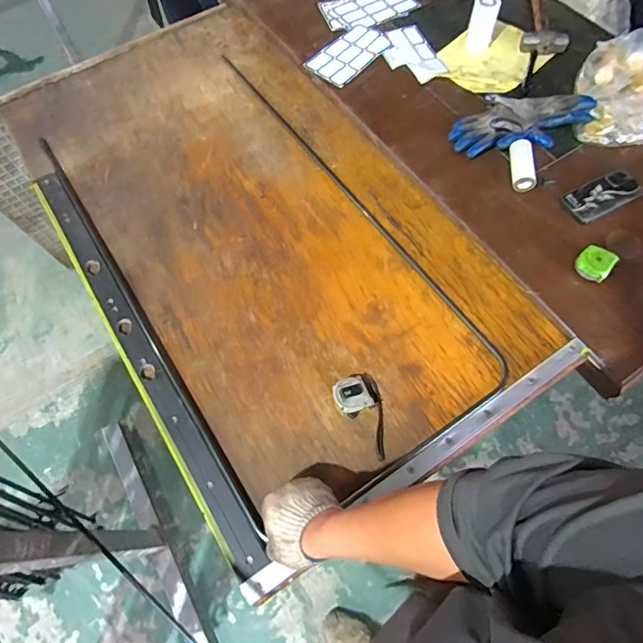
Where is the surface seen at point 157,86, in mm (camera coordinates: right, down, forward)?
(-385, -552, 1079)

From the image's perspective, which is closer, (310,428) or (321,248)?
(310,428)

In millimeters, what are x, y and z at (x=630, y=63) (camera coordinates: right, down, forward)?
(670, -559, 994)

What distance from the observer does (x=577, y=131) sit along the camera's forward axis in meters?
0.963

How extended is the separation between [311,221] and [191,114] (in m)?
0.404

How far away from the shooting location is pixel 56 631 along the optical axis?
1.267 m

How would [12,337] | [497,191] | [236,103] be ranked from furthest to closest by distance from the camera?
[12,337]
[236,103]
[497,191]

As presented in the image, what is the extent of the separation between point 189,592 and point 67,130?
1229mm

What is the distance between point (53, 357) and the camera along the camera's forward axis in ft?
5.291

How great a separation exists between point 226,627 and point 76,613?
0.428 meters

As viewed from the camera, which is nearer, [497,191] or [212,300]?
[212,300]

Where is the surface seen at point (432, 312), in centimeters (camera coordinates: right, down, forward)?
(19.5, -1.6, 80.4)

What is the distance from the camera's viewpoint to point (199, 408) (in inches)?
29.24

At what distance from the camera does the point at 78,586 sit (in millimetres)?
1311

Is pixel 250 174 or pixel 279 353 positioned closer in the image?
pixel 279 353

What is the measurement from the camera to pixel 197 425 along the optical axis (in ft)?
2.384

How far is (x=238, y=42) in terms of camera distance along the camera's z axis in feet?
3.694

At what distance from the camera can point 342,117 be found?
100.7 centimetres

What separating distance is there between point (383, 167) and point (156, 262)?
492 mm

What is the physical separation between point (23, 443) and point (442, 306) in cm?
142.1

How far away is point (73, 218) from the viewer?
910 mm

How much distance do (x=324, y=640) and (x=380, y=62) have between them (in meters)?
1.497

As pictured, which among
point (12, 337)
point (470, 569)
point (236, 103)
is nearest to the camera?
point (470, 569)
